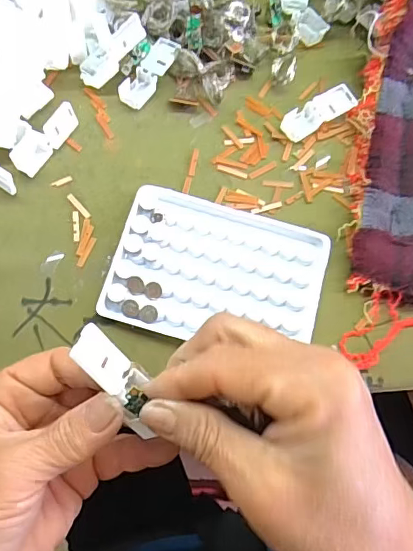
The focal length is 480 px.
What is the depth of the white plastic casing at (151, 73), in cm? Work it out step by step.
Edges: (174, 42), (125, 104)
Physical size ≈ 5.8 cm
Apparent size = √((174 − 125)² + (104 − 42)²) = 79 px
Distance = focal length × physical size / apparent size = 480 × 5.8 / 79 = 35.2 cm
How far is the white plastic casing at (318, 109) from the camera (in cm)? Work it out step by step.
Edges: (283, 133), (351, 91)
Physical size ≈ 5.7 cm
Apparent size = √((351 − 283)² + (133 − 91)²) = 80 px
Distance = focal length × physical size / apparent size = 480 × 5.7 / 80 = 34.2 cm
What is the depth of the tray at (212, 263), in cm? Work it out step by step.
Edges: (115, 249), (318, 307)
Physical size ≈ 13.4 cm
Apparent size = √((318 − 115)² + (307 − 249)²) = 211 px
Distance = focal length × physical size / apparent size = 480 × 13.4 / 211 = 30.5 cm
